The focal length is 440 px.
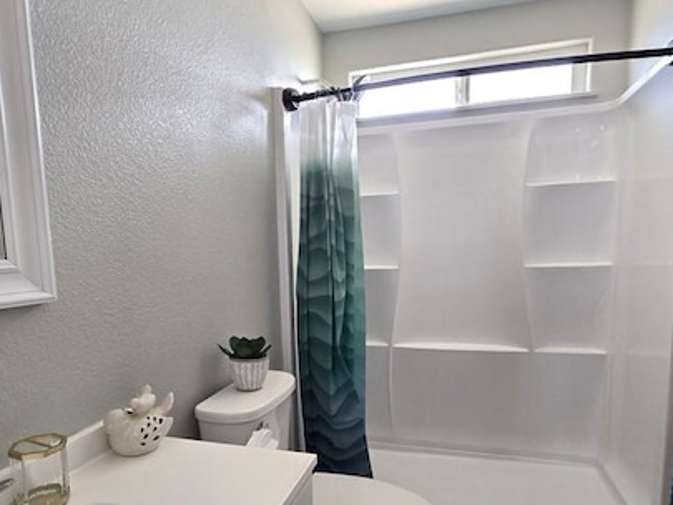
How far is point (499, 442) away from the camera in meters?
2.43

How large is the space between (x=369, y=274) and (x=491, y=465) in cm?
124

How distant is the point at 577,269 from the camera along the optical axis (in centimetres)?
234

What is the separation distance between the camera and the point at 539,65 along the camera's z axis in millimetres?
1733

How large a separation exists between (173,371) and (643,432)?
1.91 meters

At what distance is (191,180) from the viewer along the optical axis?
135 centimetres

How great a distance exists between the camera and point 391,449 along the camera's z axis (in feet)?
8.43

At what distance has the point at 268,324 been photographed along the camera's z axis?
1.83m

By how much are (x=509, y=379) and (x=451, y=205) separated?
3.33 ft

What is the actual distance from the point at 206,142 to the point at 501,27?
1.79 m

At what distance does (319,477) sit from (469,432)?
4.28ft

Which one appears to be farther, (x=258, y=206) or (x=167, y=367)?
(x=258, y=206)

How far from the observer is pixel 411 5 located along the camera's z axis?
237 centimetres

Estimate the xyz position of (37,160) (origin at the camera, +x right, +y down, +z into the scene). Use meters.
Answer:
(-0.57, -0.17, 0.84)

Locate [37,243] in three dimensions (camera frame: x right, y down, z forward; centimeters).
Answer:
(-57, -1, 83)

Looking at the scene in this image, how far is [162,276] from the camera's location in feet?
3.93

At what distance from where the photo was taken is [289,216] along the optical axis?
197cm

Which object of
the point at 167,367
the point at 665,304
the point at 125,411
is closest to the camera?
the point at 125,411

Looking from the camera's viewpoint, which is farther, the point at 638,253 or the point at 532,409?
the point at 532,409

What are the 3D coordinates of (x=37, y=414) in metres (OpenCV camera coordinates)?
(-0.58, 0.31, 0.82)

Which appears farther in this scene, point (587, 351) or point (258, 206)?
point (587, 351)

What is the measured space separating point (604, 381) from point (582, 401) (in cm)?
15

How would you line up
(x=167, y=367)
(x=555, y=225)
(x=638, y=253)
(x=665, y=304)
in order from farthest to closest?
(x=555, y=225) → (x=638, y=253) → (x=665, y=304) → (x=167, y=367)
